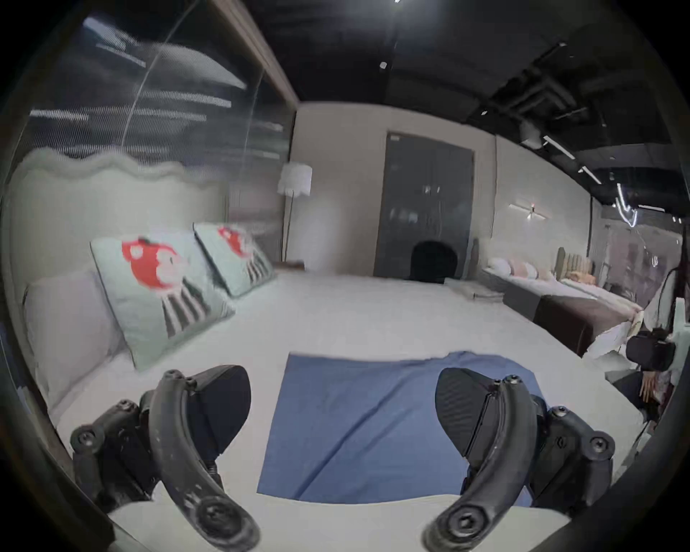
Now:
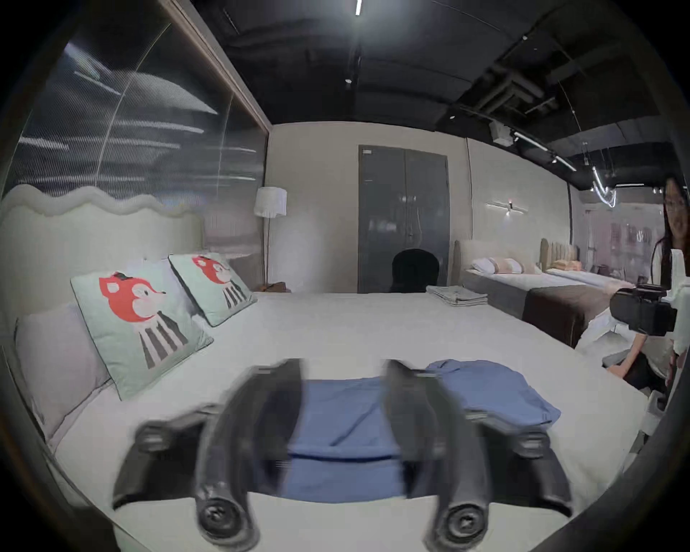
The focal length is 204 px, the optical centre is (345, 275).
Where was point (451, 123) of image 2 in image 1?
[482, 119]
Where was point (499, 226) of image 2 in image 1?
[519, 229]
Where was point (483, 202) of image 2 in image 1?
[506, 202]
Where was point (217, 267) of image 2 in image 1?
[241, 239]
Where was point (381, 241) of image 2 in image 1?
[401, 229]
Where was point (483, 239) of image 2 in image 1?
[502, 239]
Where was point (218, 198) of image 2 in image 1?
[243, 172]
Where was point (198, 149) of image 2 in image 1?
[226, 122]
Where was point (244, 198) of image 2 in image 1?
[268, 175]
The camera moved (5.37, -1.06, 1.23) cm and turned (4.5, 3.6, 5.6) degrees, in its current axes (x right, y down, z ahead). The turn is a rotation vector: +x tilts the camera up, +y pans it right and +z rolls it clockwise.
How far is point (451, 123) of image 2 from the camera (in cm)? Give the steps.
In image 1: (482, 119)
Lens distortion: too large to triangulate
Depth by eye ≈ 261.8 cm
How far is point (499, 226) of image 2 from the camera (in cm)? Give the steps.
In image 1: (519, 229)
Lens distortion: too large to triangulate
Depth by eye ≈ 287.7 cm
